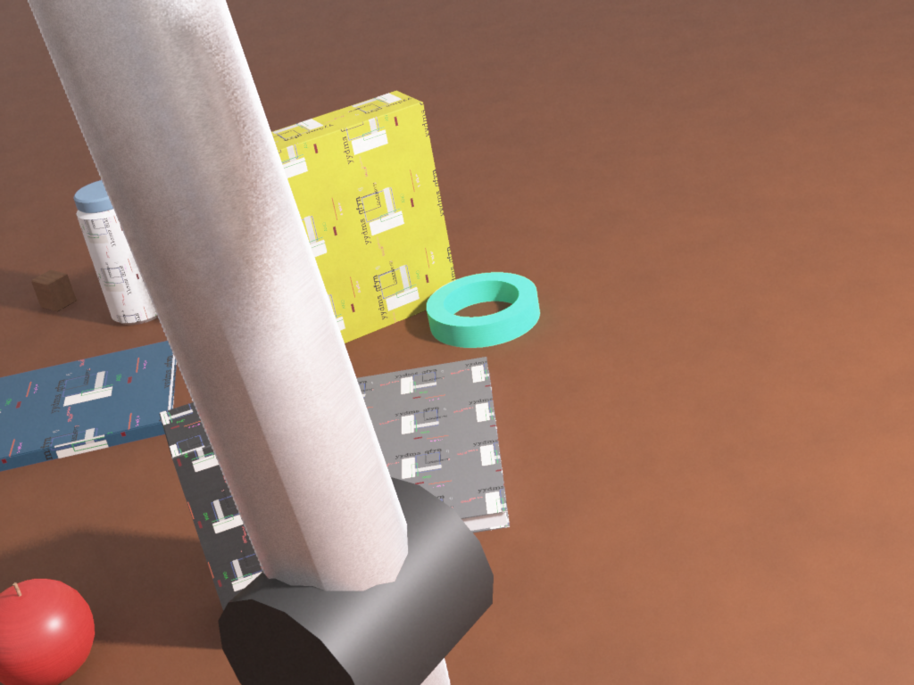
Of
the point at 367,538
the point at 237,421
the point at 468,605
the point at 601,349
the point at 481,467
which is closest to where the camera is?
the point at 237,421

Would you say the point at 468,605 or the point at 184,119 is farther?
the point at 468,605

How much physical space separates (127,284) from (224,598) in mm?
568

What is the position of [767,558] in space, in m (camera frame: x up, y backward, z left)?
(-0.151, -0.866, -0.217)

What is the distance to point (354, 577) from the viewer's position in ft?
1.986

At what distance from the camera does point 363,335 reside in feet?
4.101

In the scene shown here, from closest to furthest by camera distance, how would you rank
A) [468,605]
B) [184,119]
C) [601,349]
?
[184,119] → [468,605] → [601,349]

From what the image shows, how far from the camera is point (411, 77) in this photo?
198.7 centimetres

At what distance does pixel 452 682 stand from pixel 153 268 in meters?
0.393

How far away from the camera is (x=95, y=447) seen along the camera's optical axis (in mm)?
1141

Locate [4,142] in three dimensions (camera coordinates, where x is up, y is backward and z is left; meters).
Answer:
(0.331, -2.043, 0.746)

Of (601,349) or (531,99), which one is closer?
(601,349)

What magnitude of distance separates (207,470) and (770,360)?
0.524m

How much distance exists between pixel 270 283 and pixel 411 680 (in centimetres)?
21.8

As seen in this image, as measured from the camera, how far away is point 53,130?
205.5 centimetres

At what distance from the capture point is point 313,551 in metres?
0.596

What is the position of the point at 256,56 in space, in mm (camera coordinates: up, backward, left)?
(520, -2251, 364)

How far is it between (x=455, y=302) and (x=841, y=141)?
0.549m

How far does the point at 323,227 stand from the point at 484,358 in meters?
0.201

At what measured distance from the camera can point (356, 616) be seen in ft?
1.968

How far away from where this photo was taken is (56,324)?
139.4 centimetres

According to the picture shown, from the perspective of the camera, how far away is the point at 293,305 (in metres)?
0.555

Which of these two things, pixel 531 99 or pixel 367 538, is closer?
pixel 367 538
